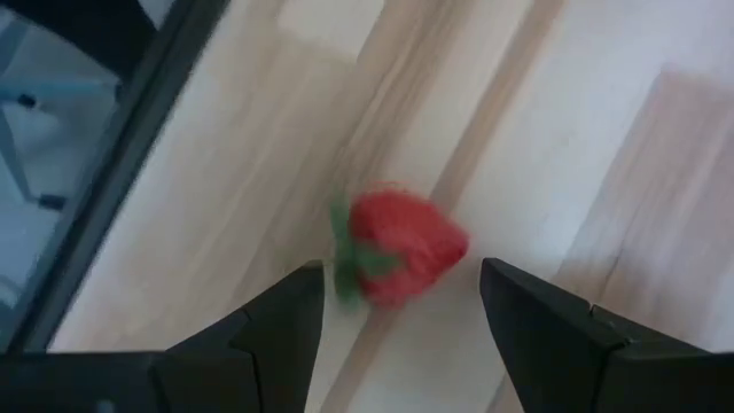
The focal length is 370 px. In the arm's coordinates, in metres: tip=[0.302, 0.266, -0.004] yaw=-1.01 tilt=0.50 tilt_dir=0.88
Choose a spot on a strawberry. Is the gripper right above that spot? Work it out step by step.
Strawberry: at (401, 242)
Where the gripper would land: (405, 272)
Offset right in the image ≈ -0.001 m
Offset up in the image ≈ 0.009 m
Image right, in the arm's axes = (cos(yaw), sin(yaw)) = (cos(-1.01), sin(-1.01)) = (0.532, -0.847)
Image up, in the arm's axes = (-sin(yaw), cos(yaw)) = (0.847, 0.532)
Move = offset right * image right + offset up * image up = -0.001 * (0.532, -0.847) + 0.009 * (0.847, 0.532) = (0.007, 0.006) m
New position = tip + move = (0.302, 0.266) + (0.007, 0.006) = (0.309, 0.272) m
Length of the move = sqrt(0.007^2 + 0.006^2) = 0.009 m
Lined up (within 0.02 m)? 0.009 < 0.02, so yes
